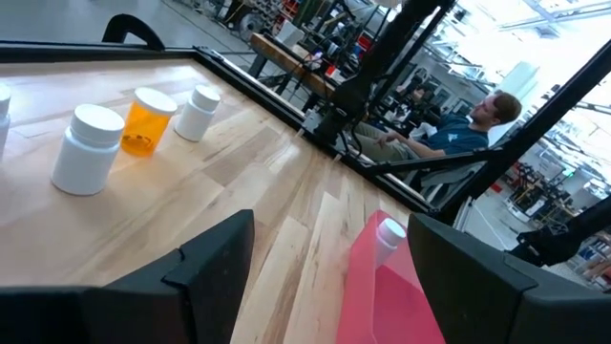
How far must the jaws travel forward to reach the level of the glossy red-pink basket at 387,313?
20.4 centimetres
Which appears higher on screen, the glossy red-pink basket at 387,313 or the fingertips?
The fingertips
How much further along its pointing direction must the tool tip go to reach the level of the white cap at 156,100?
24.2 centimetres
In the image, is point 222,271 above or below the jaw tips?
Below
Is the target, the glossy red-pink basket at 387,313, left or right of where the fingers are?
Right
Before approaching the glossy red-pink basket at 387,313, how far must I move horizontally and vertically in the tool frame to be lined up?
Right: 8.8 centimetres and down: 23.8 centimetres
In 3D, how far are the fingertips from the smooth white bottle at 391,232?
32.1 centimetres
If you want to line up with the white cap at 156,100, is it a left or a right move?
Left
